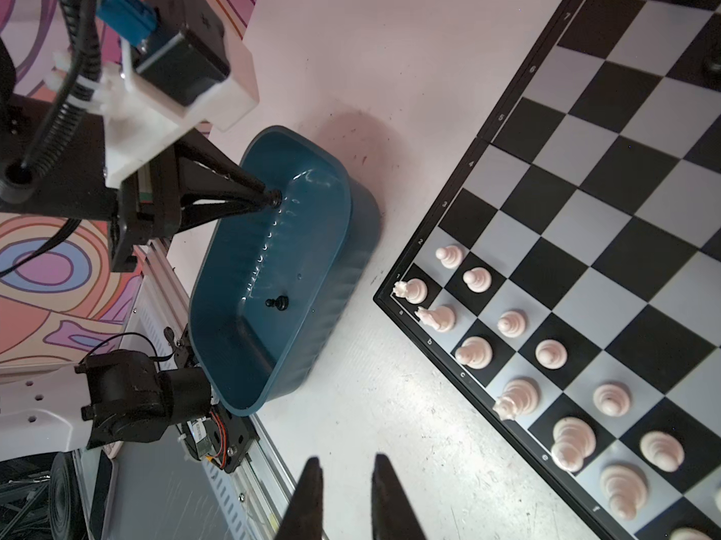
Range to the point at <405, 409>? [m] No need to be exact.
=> 0.28
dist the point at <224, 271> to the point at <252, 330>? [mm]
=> 76
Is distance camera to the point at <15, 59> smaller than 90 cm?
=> Yes
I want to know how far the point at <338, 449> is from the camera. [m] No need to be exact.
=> 0.32
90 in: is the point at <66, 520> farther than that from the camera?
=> No
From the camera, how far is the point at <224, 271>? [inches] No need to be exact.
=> 15
